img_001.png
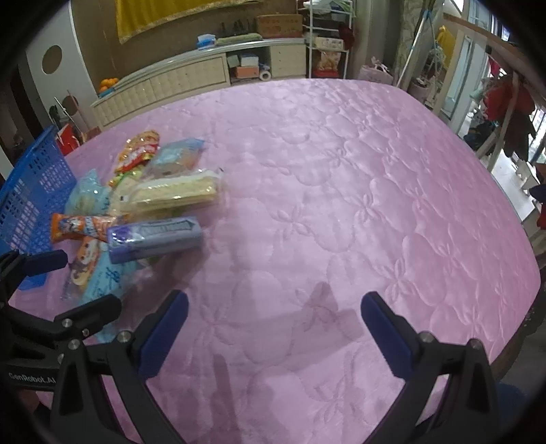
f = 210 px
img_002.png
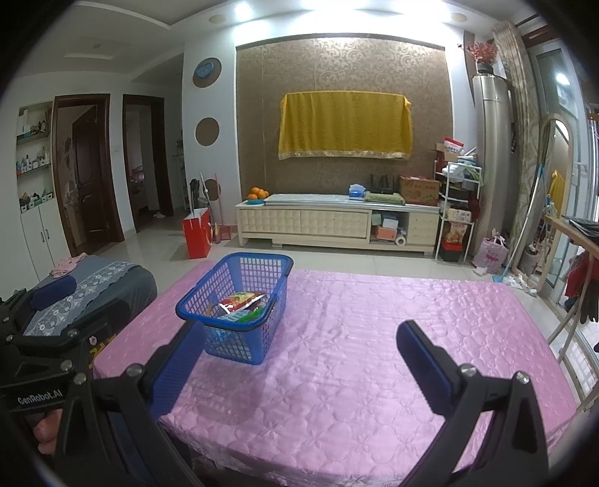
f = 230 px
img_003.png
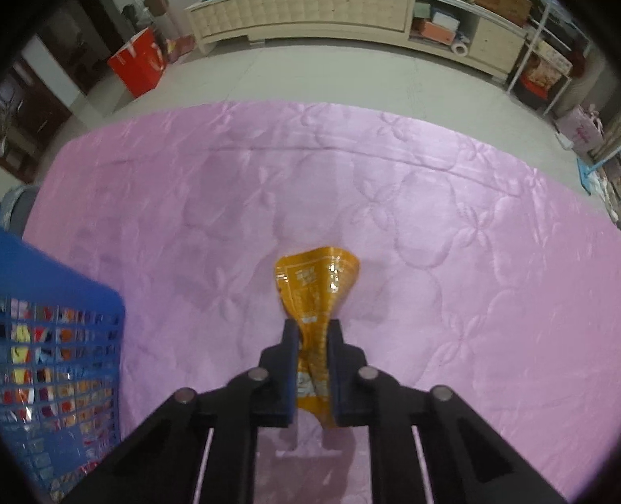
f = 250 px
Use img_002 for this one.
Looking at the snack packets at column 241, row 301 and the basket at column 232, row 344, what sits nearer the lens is the basket.
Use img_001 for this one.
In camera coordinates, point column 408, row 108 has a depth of 31.6 centimeters.
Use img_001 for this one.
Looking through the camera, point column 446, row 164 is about 23.3 centimeters away.
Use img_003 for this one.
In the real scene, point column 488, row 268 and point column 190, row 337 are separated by 16.6 centimeters, point to point.
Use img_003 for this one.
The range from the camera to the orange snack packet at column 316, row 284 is 11.0 centimeters.
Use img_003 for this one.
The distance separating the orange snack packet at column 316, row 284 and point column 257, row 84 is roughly 89.3 centimeters.
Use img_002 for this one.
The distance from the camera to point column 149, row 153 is 246.6 centimeters.
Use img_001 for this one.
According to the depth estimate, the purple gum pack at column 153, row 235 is 13.4 centimeters from the camera.
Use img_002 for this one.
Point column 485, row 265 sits 126.3 centimeters from the camera.
